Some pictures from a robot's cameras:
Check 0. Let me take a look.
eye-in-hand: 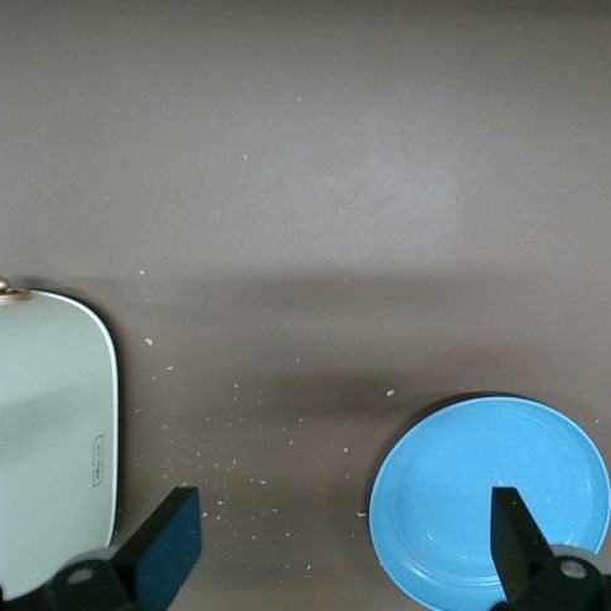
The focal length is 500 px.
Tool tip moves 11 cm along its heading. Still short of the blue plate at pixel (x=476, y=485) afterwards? yes
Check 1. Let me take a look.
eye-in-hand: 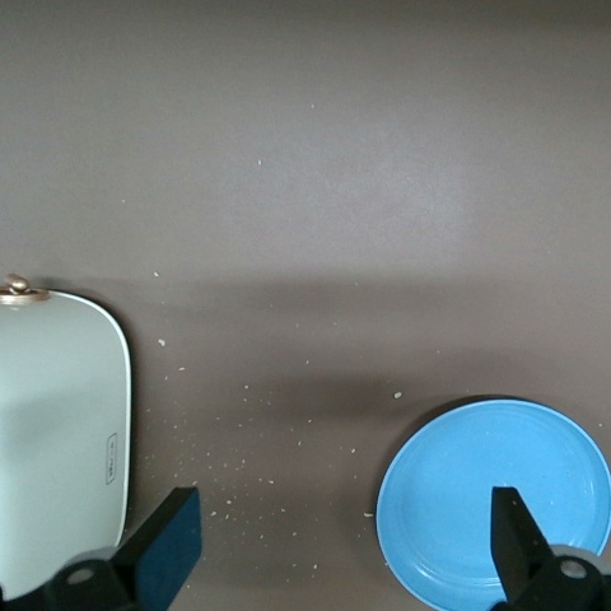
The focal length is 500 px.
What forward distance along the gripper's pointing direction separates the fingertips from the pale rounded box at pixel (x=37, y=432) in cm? 11.2
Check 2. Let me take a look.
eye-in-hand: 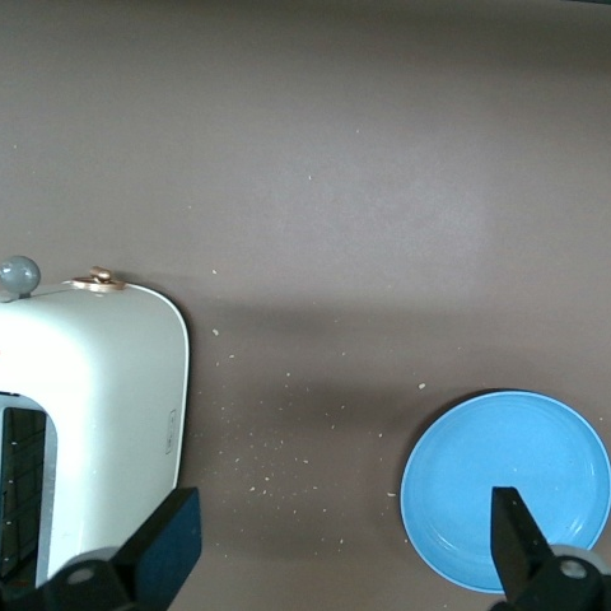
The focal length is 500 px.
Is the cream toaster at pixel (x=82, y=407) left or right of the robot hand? left
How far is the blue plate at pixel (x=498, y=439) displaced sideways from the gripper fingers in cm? right: 12.3
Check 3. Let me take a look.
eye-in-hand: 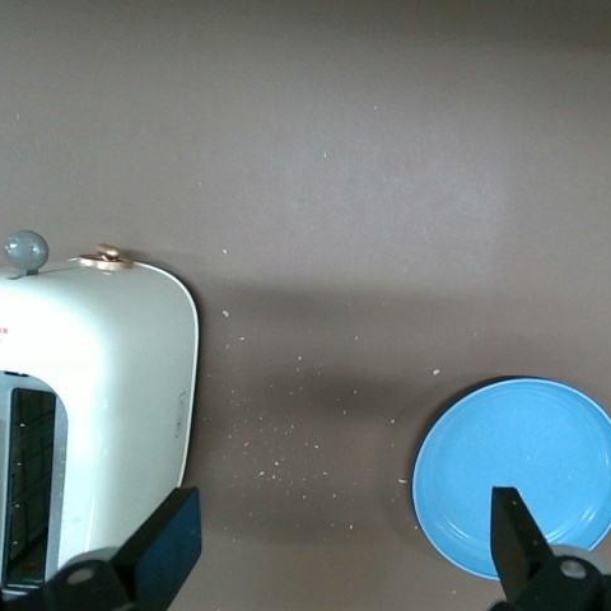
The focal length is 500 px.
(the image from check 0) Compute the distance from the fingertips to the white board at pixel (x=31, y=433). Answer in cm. 22.4
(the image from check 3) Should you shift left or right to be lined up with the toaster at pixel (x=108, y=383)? left
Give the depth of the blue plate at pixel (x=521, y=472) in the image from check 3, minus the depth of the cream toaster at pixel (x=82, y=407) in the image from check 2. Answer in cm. 17.3
